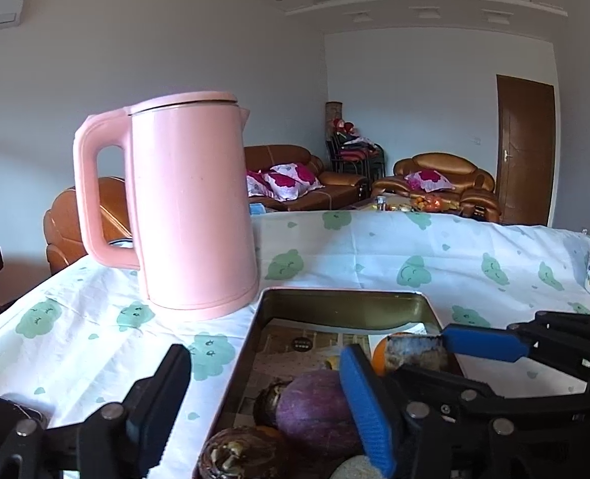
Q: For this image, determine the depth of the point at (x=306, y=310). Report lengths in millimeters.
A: Somewhere near 276 mm.
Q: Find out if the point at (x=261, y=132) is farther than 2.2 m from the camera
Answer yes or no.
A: yes
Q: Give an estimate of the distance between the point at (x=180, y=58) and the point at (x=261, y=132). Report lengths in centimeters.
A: The distance is about 132.6 cm.
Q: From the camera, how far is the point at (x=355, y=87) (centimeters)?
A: About 425.7 cm from the camera.
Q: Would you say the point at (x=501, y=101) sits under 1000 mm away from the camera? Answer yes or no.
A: no
